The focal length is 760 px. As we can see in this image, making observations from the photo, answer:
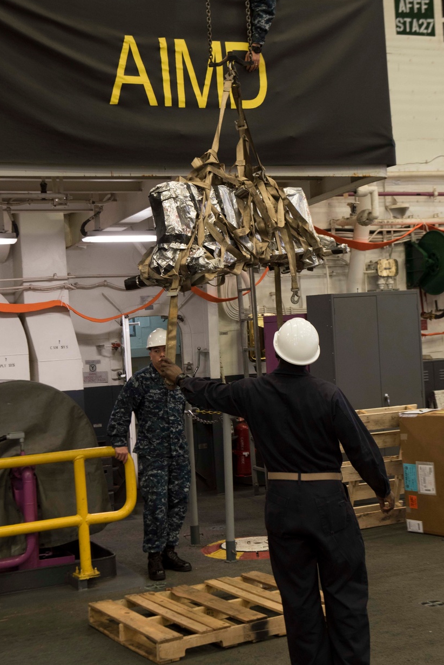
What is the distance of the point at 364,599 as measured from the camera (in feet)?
13.3

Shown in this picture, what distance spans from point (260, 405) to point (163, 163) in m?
2.68

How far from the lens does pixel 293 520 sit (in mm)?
4013

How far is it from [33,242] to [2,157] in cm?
520

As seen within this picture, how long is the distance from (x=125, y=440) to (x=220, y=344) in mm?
5327

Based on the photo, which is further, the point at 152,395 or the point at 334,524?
the point at 152,395

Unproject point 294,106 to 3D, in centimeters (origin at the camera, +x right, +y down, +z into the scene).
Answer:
(62, -193, 648)

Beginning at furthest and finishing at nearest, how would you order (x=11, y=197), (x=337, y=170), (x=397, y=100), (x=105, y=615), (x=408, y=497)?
(x=397, y=100) > (x=11, y=197) > (x=408, y=497) > (x=337, y=170) > (x=105, y=615)

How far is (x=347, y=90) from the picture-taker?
664cm

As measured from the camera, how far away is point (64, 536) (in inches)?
280

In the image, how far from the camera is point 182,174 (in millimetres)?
6287

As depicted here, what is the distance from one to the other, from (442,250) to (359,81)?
6395mm

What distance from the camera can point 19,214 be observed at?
34.9 ft

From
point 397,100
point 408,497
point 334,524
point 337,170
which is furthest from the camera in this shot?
point 397,100

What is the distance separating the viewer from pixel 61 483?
7144 mm

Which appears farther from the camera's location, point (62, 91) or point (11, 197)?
point (11, 197)

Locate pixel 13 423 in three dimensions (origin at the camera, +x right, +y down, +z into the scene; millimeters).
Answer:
(-1943, 844, 7112)

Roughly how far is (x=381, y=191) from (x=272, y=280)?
261cm

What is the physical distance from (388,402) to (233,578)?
145 inches

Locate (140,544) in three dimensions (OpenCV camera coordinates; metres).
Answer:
(-0.89, 2.33, 8.45)

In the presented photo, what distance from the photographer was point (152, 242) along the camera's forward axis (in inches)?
456

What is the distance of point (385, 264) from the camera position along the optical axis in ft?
41.6

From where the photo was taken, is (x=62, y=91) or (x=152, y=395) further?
(x=152, y=395)
